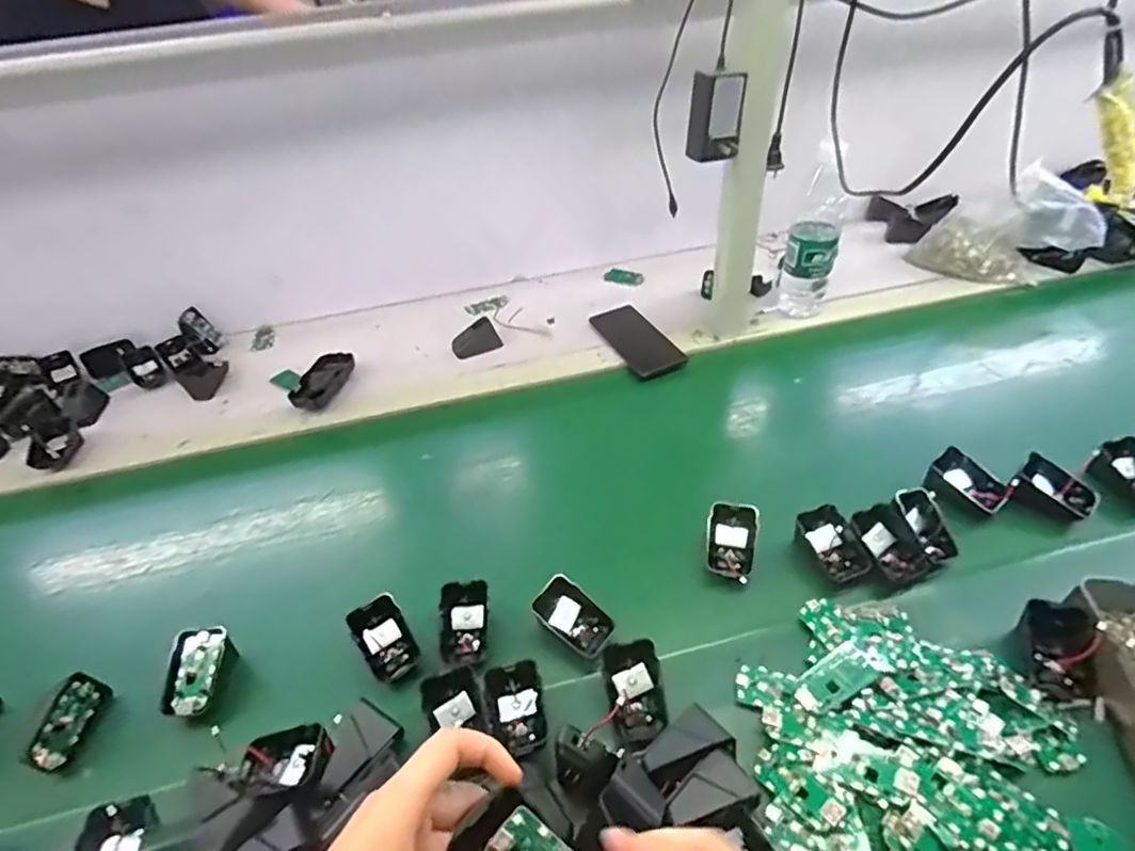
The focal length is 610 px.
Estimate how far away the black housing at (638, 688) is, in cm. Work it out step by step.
Edges: (626, 642), (644, 748)
Real span: about 8.2 cm
Span in pixels = sqrt((644 - 626)^2 + (748 - 642)^2) = 108 px
Distance from the camera = focal length * real span / span in pixels = 610 * 8.2 / 108 = 46.3 cm
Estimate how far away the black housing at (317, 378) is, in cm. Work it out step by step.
Edges: (348, 352), (298, 408)
Real span: about 10.2 cm
Span in pixels = sqrt((348 - 298)^2 + (408 - 352)^2) = 75 px
Distance from the camera = focal length * real span / span in pixels = 610 * 10.2 / 75 = 83.0 cm
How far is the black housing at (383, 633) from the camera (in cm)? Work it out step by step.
Edges: (365, 604), (405, 676)
Real span: about 7.2 cm
Span in pixels = sqrt((405 - 365)^2 + (676 - 604)^2) = 82 px
Distance from the camera = focal length * real span / span in pixels = 610 * 7.2 / 82 = 53.6 cm
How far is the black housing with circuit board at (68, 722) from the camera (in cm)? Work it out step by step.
Edges: (95, 678), (37, 770)
Real span: about 8.9 cm
Span in pixels = sqrt((95 - 37)^2 + (770 - 678)^2) = 109 px
Distance from the camera = focal length * real span / span in pixels = 610 * 8.9 / 109 = 49.8 cm
